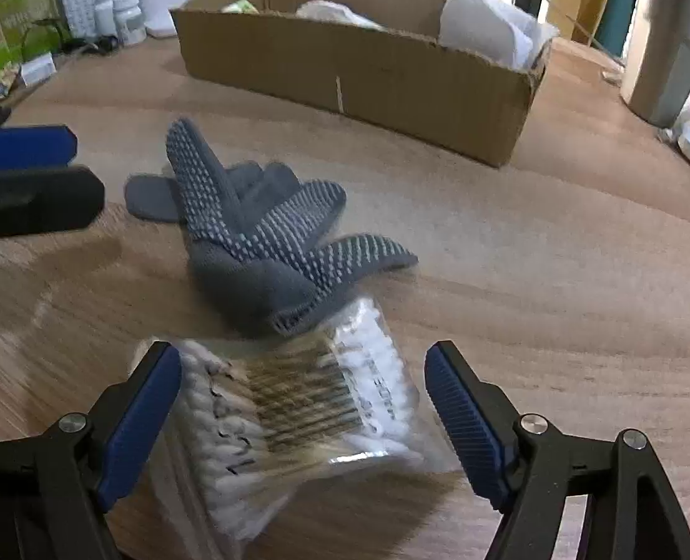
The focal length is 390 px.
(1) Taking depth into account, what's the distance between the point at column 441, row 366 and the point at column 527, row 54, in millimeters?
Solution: Close to 198 mm.
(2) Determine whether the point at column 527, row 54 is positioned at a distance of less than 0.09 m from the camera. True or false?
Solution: false
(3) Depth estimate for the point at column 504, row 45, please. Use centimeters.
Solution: Roughly 19 cm.
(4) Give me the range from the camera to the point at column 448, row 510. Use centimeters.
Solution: Depth: 11 cm.
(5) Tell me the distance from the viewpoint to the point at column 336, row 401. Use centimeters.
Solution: Its depth is about 10 cm.
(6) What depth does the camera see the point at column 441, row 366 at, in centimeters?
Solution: 11 cm, roughly.
